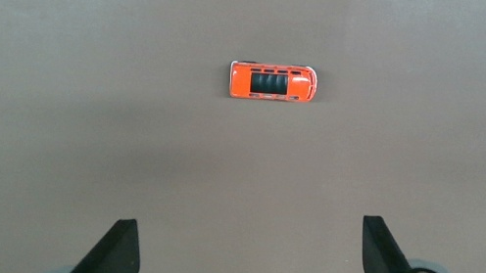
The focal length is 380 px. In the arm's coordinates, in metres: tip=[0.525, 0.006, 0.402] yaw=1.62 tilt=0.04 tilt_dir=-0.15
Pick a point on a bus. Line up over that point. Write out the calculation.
Bus: pixel (272, 81)
Going straight down, the gripper lands at: (272, 95)
Error right in the image ≈ 0.002 m
Error up in the image ≈ 0.020 m
Image right, in the arm's axes = (cos(yaw), sin(yaw)) = (cos(1.62), sin(1.62)) = (-0.049, 0.999)
Image up, in the arm's axes = (-sin(yaw), cos(yaw)) = (-0.999, -0.049)
Move = error right · image right + error up · image up = 0.002 · (-0.049, 0.999) + 0.020 · (-0.999, -0.049) = (-0.020, 0.001) m
Goal = tip + move = (0.525, 0.006) + (-0.020, 0.001) = (0.505, 0.007) m
Distance to move = √((-0.020)² + 0.001²) = 0.02002 m
Lined up before moving (within 0.02 m)? 0.02002 ≥ 0.02, so no
